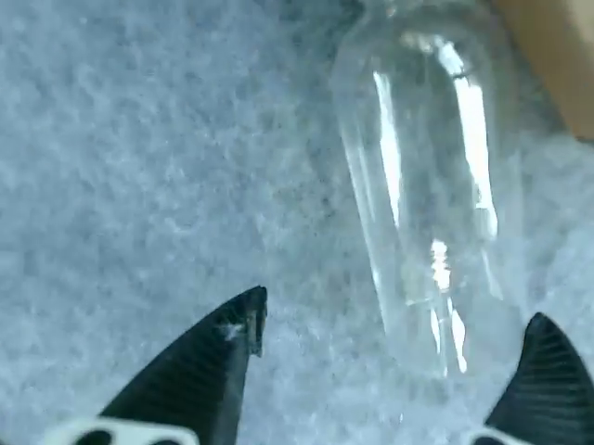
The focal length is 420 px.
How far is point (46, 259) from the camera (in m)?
0.142
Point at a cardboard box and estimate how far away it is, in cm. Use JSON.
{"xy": [551, 30], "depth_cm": 9.5}
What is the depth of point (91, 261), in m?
0.142
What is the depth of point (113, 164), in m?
0.130
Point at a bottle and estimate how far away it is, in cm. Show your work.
Location: (421, 82)
Endpoints: (356, 193), (520, 180)
Span in pixels = sqrt((520 - 356)^2 + (193 - 180)^2) = 165 px
Real span ≈ 5.0 cm
Distance = focal length * real span / span in pixels = 420 * 5.0 / 165 = 12.7 cm
